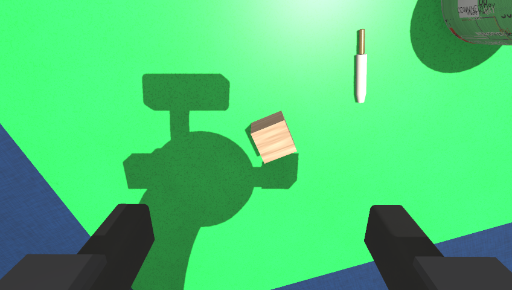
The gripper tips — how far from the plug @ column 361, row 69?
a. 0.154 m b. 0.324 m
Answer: a
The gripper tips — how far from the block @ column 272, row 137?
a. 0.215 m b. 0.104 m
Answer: b
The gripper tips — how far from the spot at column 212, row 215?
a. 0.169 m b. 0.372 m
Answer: a
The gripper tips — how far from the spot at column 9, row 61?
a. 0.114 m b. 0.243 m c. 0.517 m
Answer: b
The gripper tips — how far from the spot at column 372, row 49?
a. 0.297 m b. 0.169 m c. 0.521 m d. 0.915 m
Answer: b
